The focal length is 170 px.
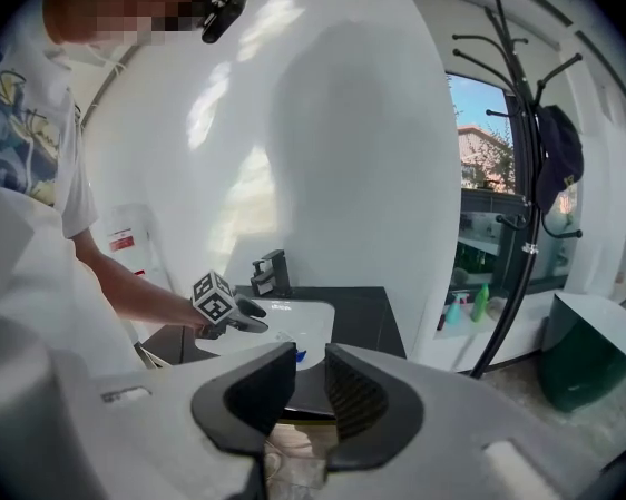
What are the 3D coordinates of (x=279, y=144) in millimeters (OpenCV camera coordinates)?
(-123, -389, 558)

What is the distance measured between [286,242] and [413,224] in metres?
0.480

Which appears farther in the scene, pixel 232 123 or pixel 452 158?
pixel 232 123

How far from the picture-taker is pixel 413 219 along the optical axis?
545 millimetres

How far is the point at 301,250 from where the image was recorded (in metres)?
0.657

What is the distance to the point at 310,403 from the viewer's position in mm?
248

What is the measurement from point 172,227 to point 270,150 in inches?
26.76

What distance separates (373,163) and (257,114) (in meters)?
0.472

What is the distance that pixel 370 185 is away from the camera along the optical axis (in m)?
0.544

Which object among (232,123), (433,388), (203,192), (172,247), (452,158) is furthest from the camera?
(172,247)

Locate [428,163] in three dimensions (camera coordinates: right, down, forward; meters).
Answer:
(0.393, -0.302, 0.480)

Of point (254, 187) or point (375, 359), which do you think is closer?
point (375, 359)

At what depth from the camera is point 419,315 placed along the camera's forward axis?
636 mm

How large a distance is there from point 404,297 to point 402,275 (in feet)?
0.342

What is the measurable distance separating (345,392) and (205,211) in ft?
2.765

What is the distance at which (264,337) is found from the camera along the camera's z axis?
1.714 ft

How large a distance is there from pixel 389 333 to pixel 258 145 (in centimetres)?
76.3

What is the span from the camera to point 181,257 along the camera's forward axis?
31.55 inches

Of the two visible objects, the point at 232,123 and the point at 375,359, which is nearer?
the point at 375,359

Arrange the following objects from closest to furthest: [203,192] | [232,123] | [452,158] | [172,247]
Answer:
[452,158], [232,123], [203,192], [172,247]

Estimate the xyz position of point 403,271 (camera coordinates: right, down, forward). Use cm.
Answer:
(35.0, 7.9, 60.0)

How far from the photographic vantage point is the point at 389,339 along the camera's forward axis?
377mm

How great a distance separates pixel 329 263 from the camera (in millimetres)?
650
